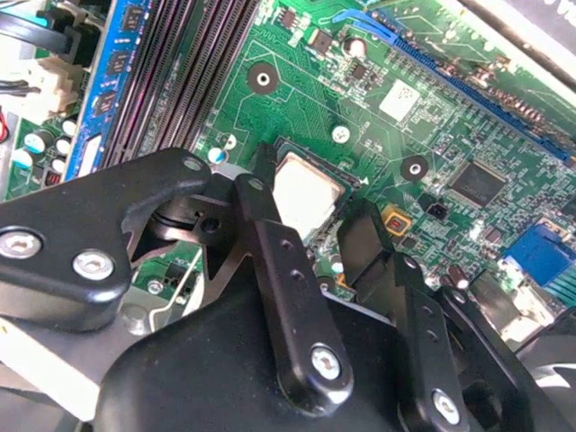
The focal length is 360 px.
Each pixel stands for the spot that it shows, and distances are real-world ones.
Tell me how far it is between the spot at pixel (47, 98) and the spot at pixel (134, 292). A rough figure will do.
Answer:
117 mm
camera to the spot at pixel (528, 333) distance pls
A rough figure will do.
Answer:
153 mm
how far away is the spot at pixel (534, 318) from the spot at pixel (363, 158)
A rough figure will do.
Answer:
104 mm
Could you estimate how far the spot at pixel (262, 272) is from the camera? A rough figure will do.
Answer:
81 mm
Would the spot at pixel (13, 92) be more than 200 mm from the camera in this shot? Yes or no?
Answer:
no
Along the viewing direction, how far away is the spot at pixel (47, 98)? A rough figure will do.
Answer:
122 mm
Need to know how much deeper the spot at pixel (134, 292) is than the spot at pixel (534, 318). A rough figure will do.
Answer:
45 mm
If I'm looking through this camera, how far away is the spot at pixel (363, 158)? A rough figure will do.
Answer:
154 mm
